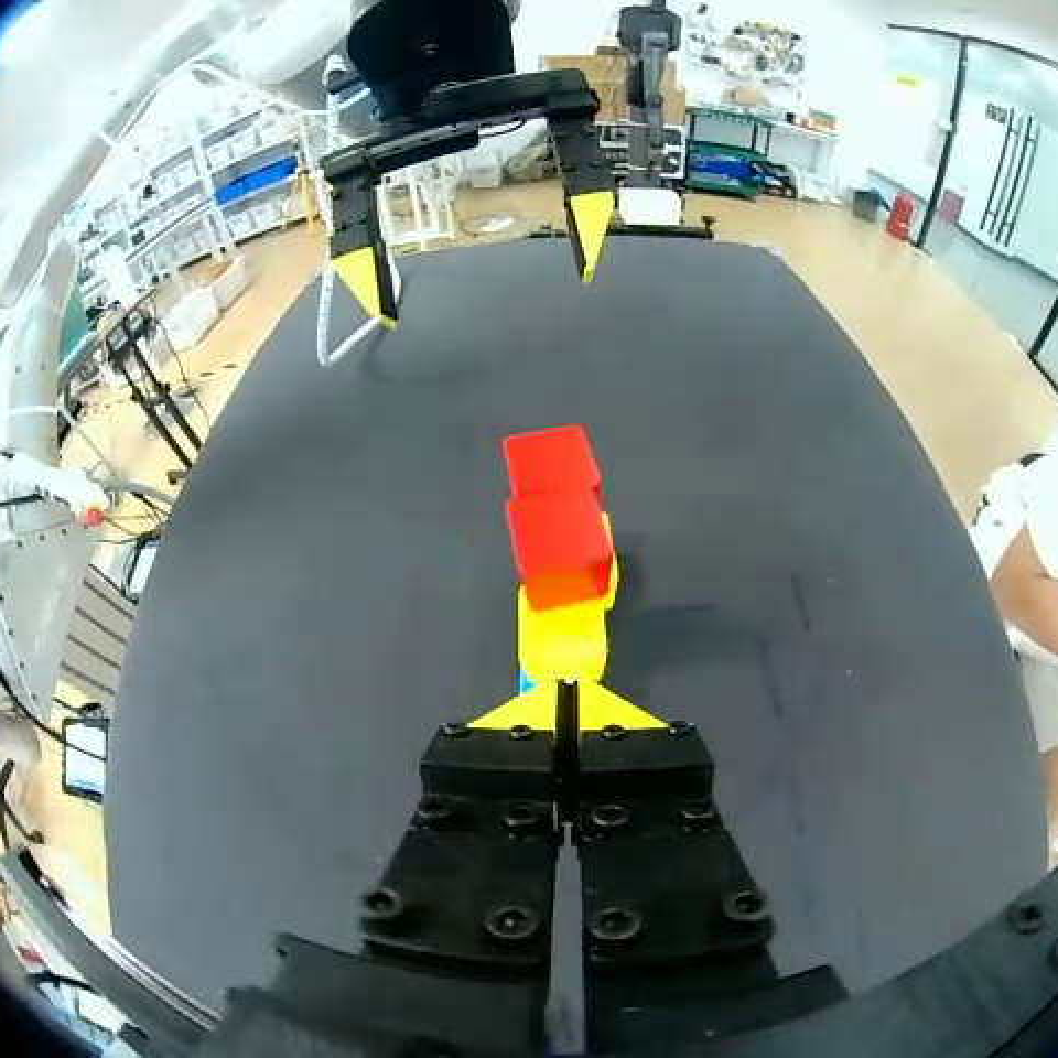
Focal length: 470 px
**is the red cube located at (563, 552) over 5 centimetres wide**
no

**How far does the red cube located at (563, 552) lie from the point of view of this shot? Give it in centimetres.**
The camera is 14.5 centimetres from the red cube located at (563, 552).

